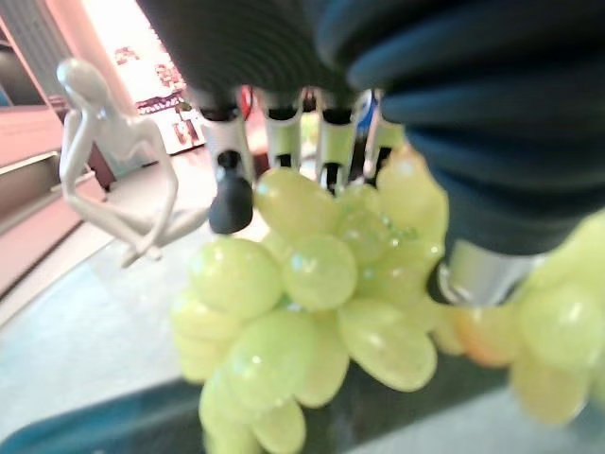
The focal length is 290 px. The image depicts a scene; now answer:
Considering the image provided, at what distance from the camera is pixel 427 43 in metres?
0.048

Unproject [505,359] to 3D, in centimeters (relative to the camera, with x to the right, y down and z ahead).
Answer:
(8.1, 5.0, 12.1)

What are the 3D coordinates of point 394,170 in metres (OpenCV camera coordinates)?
(0.037, -0.030, 0.127)

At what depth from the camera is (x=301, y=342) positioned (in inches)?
4.28

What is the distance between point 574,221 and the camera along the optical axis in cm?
5.2

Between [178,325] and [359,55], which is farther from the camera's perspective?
[178,325]

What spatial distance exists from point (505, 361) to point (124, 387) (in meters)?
0.216

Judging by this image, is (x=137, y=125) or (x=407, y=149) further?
(x=137, y=125)

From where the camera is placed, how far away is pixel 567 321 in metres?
0.100

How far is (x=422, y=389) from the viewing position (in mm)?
141

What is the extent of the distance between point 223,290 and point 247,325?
2.0 cm

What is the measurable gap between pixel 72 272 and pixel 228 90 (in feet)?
1.204

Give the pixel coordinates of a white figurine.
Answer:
(112,151)

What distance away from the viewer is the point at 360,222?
12.0 centimetres

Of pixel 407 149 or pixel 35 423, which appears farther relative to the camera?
pixel 35 423

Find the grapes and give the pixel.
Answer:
[312,285]

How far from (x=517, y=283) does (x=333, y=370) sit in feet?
0.245

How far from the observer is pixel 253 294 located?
0.337 feet

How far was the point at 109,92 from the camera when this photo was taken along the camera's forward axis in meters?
0.307
